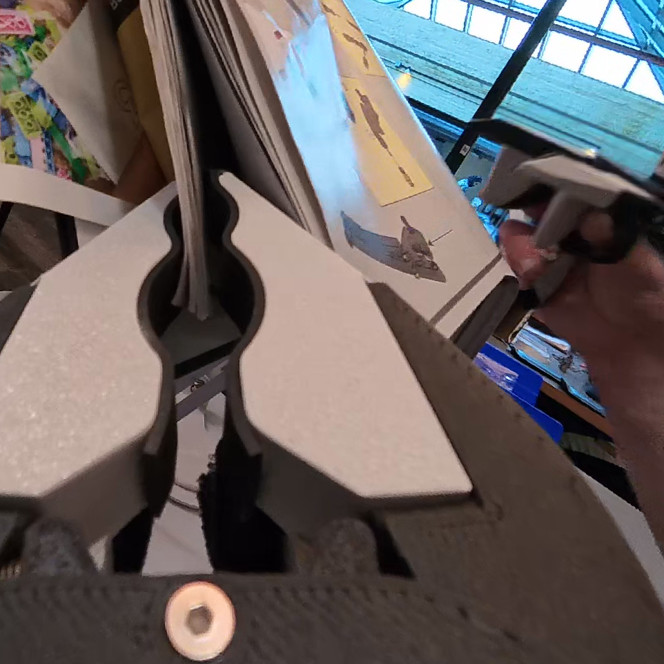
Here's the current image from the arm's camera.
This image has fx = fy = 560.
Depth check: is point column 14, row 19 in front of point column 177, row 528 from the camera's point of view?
Yep
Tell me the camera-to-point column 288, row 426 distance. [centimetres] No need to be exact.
7 centimeters
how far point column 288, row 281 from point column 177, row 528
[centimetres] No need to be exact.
29 centimeters
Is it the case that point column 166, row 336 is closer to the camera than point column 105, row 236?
Nope
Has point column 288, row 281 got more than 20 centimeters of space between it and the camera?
Nope
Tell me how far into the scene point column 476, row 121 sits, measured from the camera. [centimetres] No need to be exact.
41 centimeters
